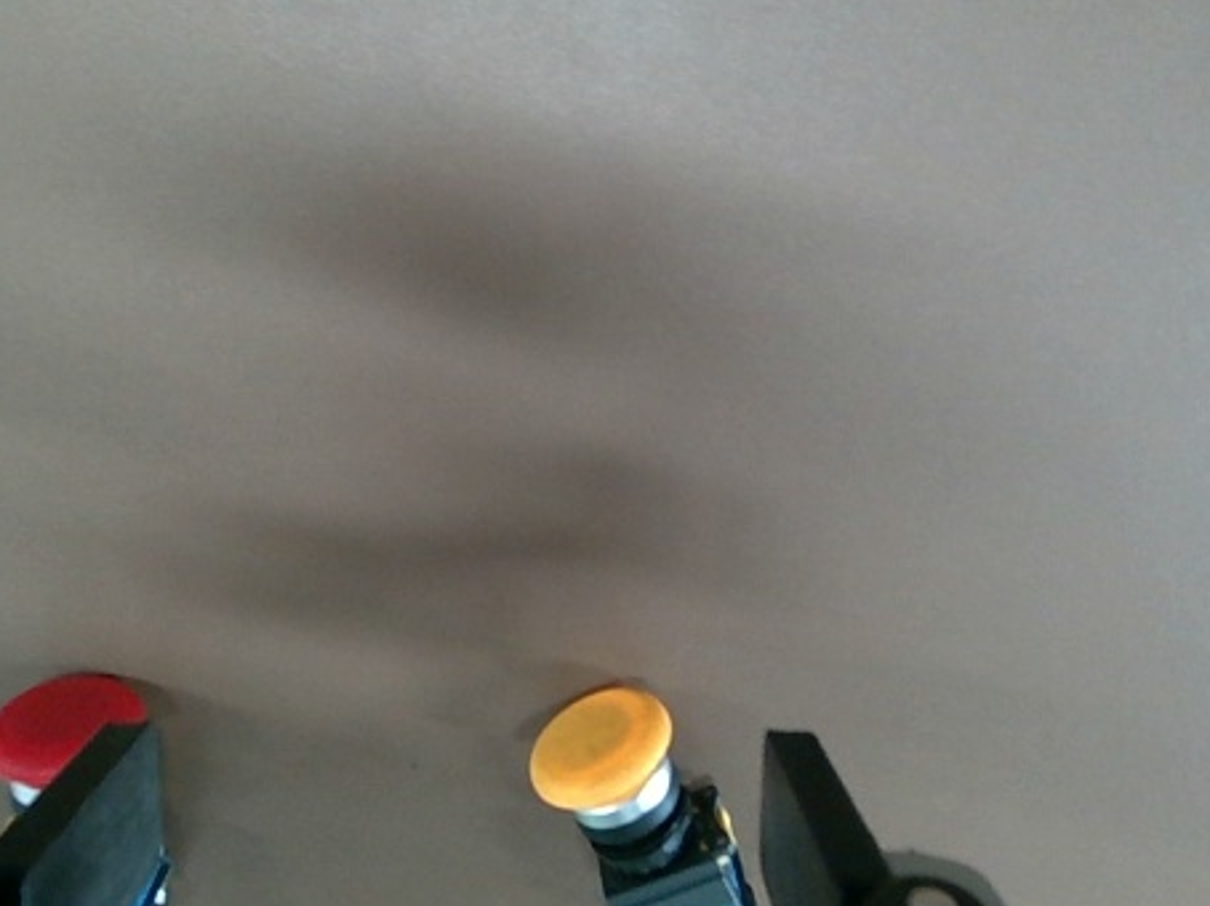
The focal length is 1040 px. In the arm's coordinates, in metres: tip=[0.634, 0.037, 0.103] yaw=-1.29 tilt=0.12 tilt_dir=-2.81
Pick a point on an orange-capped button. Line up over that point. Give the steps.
Orange-capped button: at (619, 784)
Where the gripper would land: (488, 516)
Error right in the picture ≈ 0.032 m
Error up in the picture ≈ -0.059 m
Picture right, in the arm's axes = (cos(yaw), sin(yaw)) = (cos(-1.29), sin(-1.29)) = (0.277, -0.961)
Picture up, in the arm's axes = (-sin(yaw), cos(yaw)) = (0.961, 0.277)
Move = error right × picture right + error up × picture up = 0.032 × (0.277, -0.961) + (-0.059) × (0.961, 0.277) = (-0.048, -0.047) m
Target = tip + move = (0.634, 0.037) + (-0.048, -0.047) = (0.586, -0.010) m
Length of the move = √((-0.048)² + (-0.047)²) = 0.067 m
Lined up before moving (within 0.02 m)? 0.067 ≥ 0.02, so no
